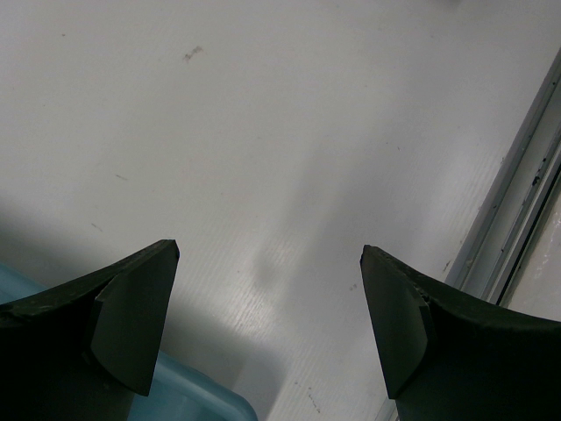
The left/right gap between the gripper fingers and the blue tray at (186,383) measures 7.1 cm left.
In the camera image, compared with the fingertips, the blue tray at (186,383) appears lower.
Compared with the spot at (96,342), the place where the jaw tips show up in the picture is higher.
